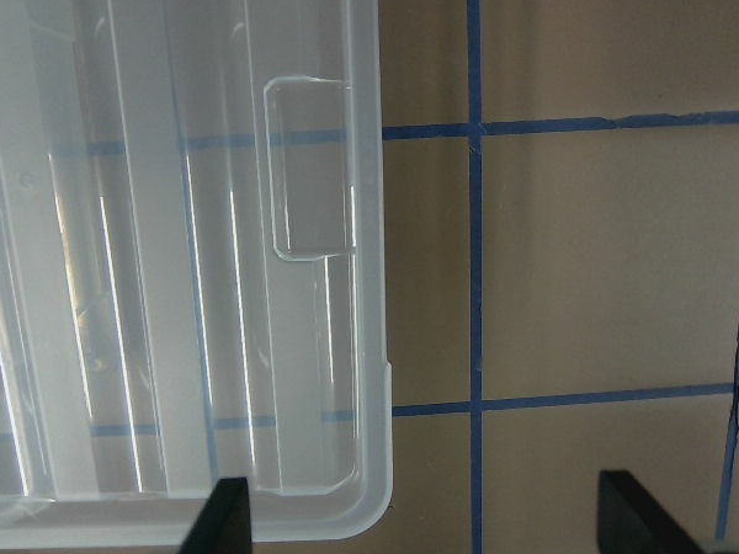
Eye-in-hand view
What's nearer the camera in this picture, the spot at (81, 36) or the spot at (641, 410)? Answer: The spot at (81, 36).
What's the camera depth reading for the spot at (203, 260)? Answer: 0.471 meters.
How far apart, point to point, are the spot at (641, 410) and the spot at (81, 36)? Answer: 0.559 meters.
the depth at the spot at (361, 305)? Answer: 0.337 meters.
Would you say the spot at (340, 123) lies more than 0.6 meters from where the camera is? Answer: No.
